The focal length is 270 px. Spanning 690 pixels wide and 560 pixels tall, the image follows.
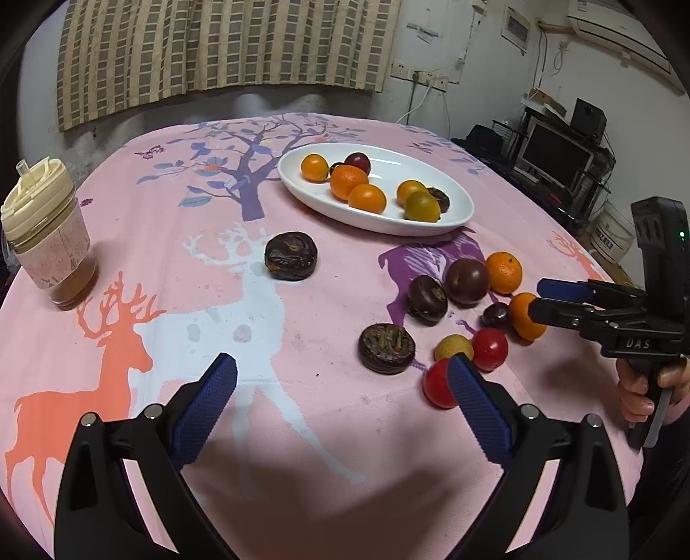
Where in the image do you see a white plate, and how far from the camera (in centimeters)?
[457, 207], 32.1 centimeters

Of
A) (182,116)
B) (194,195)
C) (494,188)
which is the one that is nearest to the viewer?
(194,195)

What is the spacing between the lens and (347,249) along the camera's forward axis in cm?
24.3

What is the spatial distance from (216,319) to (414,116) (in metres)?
1.364

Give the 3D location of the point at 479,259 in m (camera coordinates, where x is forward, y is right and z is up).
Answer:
(0.271, 0.157, 0.028)

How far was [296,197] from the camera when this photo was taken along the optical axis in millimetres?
265

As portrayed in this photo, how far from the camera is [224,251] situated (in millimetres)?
221

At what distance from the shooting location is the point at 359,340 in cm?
17.9

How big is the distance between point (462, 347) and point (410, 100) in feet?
4.354

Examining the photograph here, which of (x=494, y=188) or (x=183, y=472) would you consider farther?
(x=494, y=188)

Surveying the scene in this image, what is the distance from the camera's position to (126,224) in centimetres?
22.6

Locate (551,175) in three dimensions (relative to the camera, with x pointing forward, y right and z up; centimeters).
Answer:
(105.5, 118.9, 61.4)

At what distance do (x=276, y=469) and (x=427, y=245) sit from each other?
0.242m

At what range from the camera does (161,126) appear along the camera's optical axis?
0.767 meters

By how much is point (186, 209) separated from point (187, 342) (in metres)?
0.182

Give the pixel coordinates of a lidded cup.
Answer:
[45,233]

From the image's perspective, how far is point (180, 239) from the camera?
0.224m

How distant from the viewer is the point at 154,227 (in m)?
0.231

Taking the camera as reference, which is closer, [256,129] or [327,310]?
[327,310]
